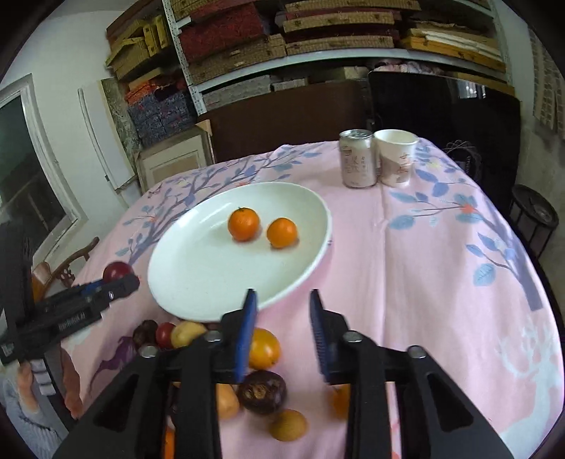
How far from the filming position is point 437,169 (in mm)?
322

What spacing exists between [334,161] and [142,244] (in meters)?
0.44

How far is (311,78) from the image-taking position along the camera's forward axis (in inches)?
37.69

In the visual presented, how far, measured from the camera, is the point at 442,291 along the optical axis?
6.72 inches

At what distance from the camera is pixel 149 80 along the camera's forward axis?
0.98 meters

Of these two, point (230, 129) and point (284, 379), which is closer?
point (284, 379)

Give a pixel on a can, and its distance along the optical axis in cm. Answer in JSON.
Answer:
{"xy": [357, 157], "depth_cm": 31.2}

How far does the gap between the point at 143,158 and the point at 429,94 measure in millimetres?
1729

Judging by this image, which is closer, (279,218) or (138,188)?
(279,218)

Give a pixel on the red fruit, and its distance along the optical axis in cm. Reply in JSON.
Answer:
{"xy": [117, 271], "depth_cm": 17.4}

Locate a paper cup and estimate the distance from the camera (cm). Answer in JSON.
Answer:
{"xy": [394, 156], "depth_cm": 28.5}

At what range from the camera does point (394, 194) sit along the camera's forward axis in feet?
1.02

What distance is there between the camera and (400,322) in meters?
0.17

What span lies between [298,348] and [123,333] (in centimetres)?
24.8

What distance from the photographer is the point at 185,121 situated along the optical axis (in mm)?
1141

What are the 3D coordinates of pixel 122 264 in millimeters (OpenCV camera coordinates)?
(-170, 25, 183)

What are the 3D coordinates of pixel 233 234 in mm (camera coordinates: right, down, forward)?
(-69, -8, 293)

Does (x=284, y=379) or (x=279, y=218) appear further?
(x=279, y=218)

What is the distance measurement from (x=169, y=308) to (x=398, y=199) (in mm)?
340

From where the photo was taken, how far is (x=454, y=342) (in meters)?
0.13
